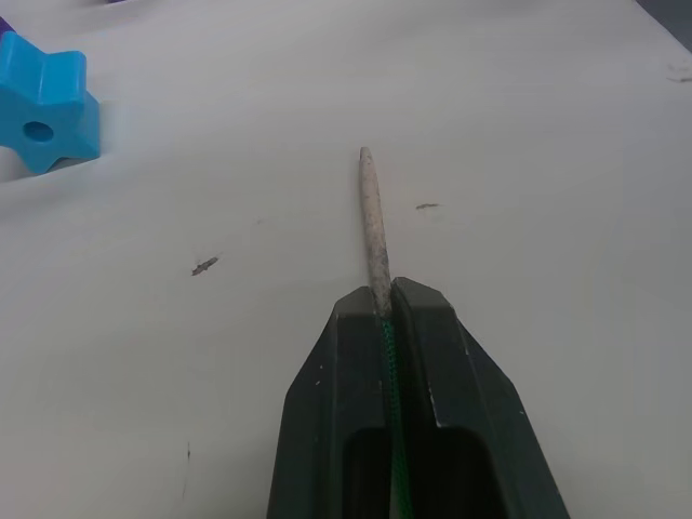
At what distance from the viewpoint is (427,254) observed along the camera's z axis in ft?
0.35

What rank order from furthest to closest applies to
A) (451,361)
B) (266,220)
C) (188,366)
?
(266,220), (188,366), (451,361)

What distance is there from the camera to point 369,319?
7.7 cm

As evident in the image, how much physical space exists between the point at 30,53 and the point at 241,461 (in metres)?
0.14

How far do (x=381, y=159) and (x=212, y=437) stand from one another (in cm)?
8.6

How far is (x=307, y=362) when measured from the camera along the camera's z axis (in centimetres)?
7.4

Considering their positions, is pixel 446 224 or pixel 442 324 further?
pixel 446 224

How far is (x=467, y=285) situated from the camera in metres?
0.10

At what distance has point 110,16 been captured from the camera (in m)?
0.19

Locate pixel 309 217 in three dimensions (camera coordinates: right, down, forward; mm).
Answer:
(-10, -11, 118)

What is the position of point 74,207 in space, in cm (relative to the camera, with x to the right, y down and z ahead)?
(-8.4, -1.5, 12.9)

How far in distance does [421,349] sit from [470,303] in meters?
0.03

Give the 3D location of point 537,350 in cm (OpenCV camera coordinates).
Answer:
(4.1, 2.0, 9.2)

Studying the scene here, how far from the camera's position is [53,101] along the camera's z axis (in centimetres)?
12.3

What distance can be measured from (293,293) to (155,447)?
45mm

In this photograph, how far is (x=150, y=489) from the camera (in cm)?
8.5

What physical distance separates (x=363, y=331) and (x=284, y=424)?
2.0 cm

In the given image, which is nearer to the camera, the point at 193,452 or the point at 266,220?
the point at 193,452

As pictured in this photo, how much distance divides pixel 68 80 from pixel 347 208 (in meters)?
0.10

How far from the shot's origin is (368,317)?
0.255 ft

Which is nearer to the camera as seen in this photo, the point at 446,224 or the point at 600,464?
the point at 600,464

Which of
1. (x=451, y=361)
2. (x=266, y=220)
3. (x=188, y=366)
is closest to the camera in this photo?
(x=451, y=361)

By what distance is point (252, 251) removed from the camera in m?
0.11
